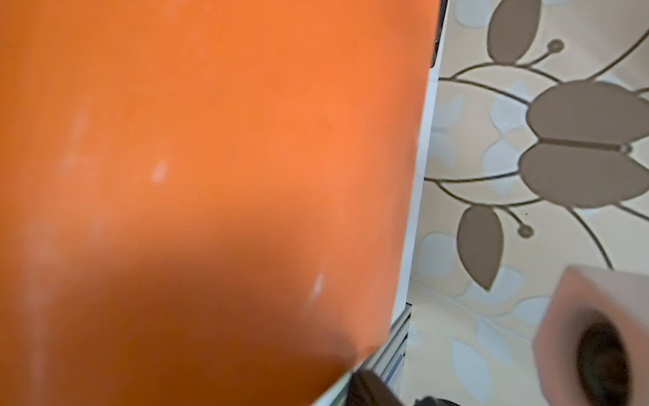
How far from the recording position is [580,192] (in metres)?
0.63

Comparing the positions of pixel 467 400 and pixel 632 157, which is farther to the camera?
pixel 467 400

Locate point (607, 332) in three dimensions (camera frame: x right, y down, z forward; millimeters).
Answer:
(58, 25, 112)

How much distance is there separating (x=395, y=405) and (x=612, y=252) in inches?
24.73

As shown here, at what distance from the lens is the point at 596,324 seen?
11.4cm

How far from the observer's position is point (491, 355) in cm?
69.1

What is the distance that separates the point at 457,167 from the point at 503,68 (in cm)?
14.0

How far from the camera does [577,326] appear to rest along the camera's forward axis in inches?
4.60

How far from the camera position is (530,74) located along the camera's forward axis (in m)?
0.63

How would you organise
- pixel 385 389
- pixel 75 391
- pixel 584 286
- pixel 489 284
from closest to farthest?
pixel 75 391, pixel 385 389, pixel 584 286, pixel 489 284

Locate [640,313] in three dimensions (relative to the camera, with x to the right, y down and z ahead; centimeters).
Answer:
(5.8, 1.9, 10.2)

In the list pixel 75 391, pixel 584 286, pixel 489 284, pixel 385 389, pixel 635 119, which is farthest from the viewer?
pixel 489 284

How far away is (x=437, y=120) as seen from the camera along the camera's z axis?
2.226ft

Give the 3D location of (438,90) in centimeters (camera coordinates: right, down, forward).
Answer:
(16.0, -15.9, 67.3)

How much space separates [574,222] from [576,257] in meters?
0.04

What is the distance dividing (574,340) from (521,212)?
0.57 meters

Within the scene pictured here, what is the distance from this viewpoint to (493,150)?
658 mm

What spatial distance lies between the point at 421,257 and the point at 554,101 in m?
0.26

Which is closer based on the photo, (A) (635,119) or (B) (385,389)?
(B) (385,389)

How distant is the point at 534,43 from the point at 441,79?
11.5cm

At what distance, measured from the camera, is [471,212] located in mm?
677

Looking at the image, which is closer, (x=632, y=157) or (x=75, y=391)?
(x=75, y=391)

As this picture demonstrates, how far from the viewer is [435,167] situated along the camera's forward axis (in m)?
0.69
